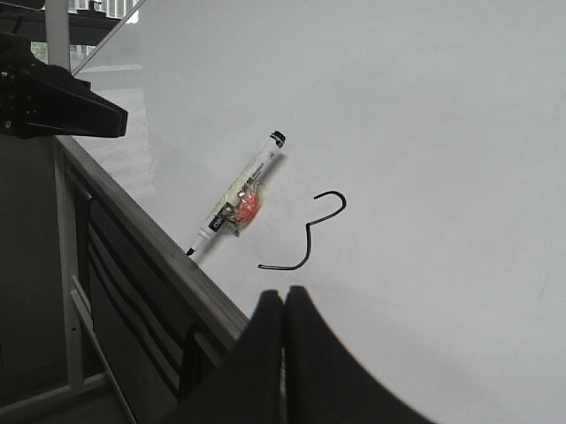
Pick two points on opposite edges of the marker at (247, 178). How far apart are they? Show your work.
Actual size ≈ 13.8 cm
Opposite edges: (189, 255), (282, 133)
Size in the image = √((282 − 189)² + (255 − 133)²) = 153 px
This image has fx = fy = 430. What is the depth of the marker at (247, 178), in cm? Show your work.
Depth = focal length × actual size ÷ size in the image = 430 × 13.8 ÷ 153 = 38.8 cm
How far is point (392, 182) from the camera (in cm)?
34.1
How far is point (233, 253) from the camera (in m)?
0.39
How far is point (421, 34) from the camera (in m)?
0.41
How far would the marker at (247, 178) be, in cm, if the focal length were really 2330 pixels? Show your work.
Depth = focal length × actual size ÷ size in the image = 2330 × 13.8 ÷ 153 = 210.2 cm
